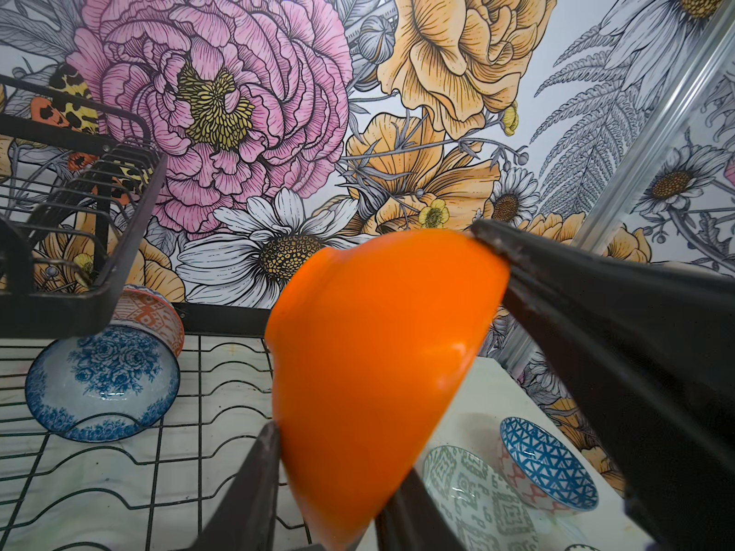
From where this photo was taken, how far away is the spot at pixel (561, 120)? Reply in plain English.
It's 0.561 m away.
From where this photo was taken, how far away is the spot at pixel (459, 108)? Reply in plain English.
It's 0.489 m away.
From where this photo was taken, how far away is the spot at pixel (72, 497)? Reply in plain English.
It's 0.223 m away.
